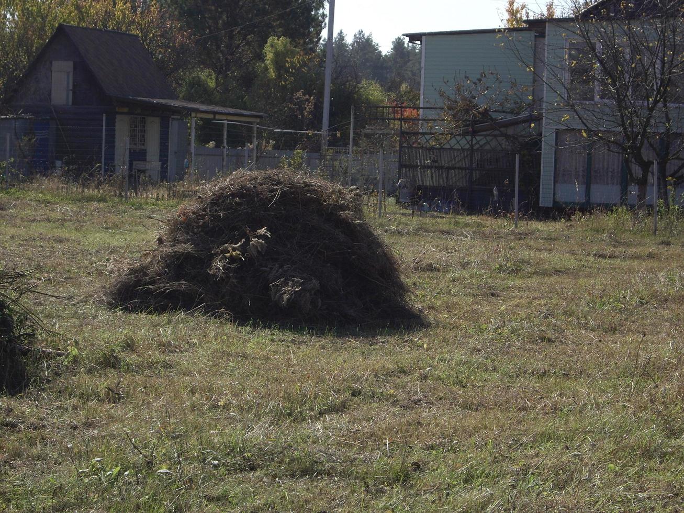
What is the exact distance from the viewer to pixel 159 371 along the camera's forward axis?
5918 mm

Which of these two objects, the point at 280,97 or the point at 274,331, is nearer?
the point at 274,331

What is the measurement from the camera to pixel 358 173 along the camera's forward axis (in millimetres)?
22266

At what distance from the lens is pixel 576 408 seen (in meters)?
5.42

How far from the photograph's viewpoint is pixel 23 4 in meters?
35.8

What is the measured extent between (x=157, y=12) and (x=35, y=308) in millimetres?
40640

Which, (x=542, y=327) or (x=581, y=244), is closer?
(x=542, y=327)

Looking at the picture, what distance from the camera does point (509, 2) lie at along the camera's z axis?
138ft

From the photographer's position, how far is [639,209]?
727 inches

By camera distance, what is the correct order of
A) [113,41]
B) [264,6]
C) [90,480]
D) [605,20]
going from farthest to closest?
1. [264,6]
2. [113,41]
3. [605,20]
4. [90,480]

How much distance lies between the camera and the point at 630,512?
12.8 ft

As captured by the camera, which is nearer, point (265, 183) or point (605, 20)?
point (265, 183)

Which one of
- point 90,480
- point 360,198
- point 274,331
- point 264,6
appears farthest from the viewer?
point 264,6

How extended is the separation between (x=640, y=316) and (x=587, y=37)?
1206 cm

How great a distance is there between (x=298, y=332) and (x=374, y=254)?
55.8 inches

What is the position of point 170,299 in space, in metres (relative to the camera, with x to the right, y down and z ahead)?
(-1.78, 0.44, 8.32)

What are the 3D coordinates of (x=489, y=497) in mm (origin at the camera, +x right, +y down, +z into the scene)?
(726, 1188, 3945)

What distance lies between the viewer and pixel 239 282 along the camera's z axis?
8.15 m

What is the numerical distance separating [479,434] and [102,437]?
7.24ft

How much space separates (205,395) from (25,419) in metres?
1.13

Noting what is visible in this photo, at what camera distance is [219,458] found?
4.27 meters

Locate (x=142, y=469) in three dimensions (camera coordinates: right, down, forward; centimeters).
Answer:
(-102, 108, 406)

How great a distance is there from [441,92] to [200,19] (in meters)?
25.5
